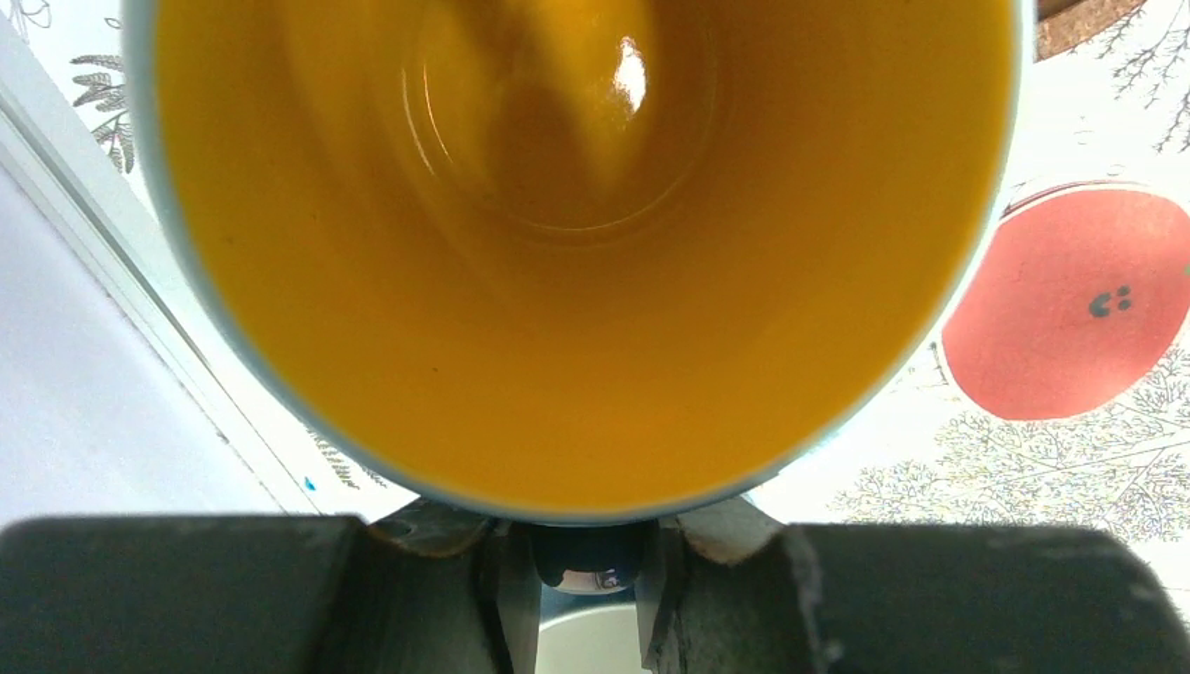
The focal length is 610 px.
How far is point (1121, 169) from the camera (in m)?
0.179
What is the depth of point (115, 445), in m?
0.268
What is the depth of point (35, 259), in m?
0.249
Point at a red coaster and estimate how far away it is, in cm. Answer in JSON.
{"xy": [1064, 326], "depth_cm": 20.2}
